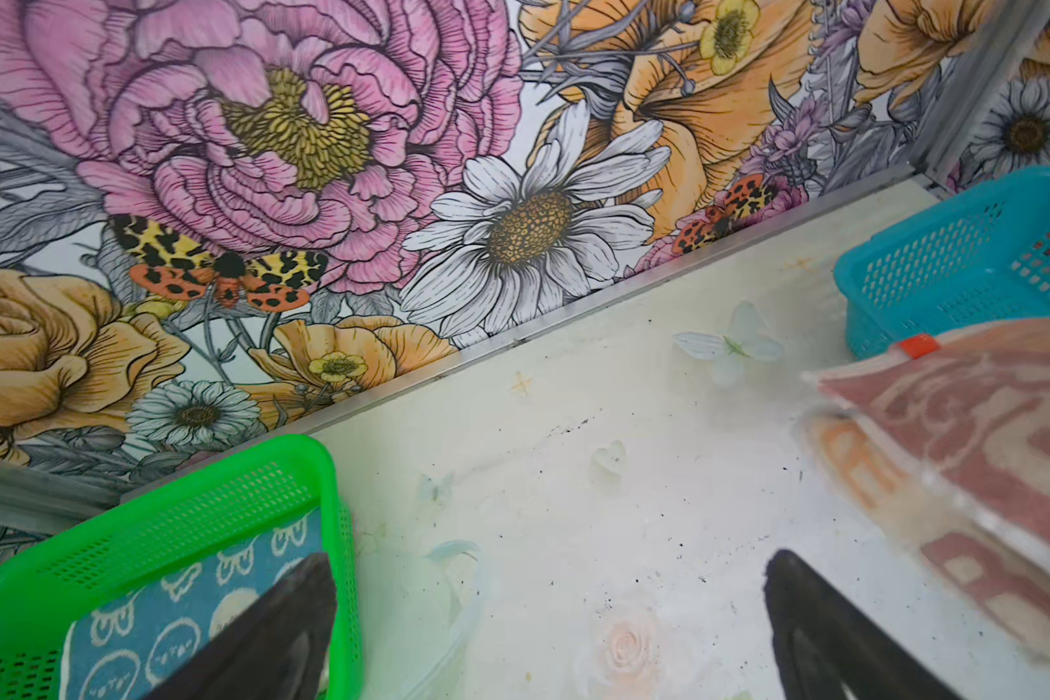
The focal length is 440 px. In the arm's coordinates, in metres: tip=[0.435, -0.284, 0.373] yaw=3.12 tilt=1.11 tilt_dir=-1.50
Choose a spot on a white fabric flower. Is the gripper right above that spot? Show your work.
White fabric flower: pixel (530, 234)
Going straight down, the gripper lands at: (621, 651)
Gap right in the image ≈ -0.060 m
Gap up in the image ≈ 0.359 m
Image right, in the arm's axes = (cos(yaw), sin(yaw)) = (cos(3.12), sin(3.12)) = (-1.000, 0.022)
Image up, in the arm's axes = (-sin(yaw), cos(yaw)) = (-0.022, -1.000)
Move = gap right × image right + gap up × image up = -0.060 × (-1.000, 0.022) + 0.359 × (-0.022, -1.000) = (0.052, -0.360) m
New position = tip + move = (0.435, -0.284) + (0.052, -0.360) = (0.487, -0.644) m
Length of the move = √(0.052² + (-0.360)²) = 0.364 m
Lined up (within 0.02 m)? 0.364 ≥ 0.02, so no
